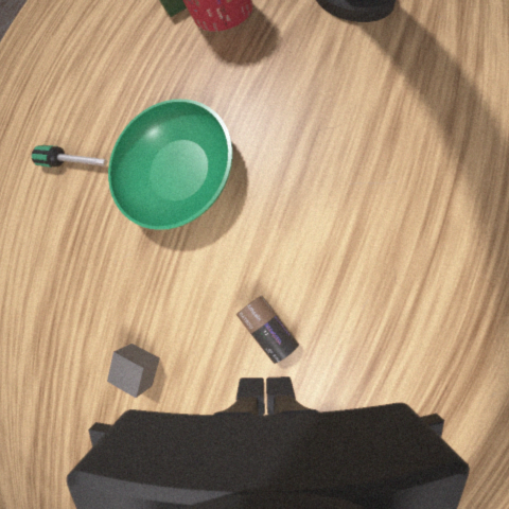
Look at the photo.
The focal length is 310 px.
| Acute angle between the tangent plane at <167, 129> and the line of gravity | 56° |
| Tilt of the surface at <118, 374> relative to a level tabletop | 0° |
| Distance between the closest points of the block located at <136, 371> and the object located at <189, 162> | 11.2 cm |
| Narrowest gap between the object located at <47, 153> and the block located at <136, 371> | 17.3 cm |
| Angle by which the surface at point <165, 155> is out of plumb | 90° |
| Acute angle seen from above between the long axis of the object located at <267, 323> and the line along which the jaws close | 54° |
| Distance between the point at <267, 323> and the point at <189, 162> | 15.4 cm |
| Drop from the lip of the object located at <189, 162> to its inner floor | 2.8 cm |
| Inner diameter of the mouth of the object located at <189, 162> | 10.8 cm |
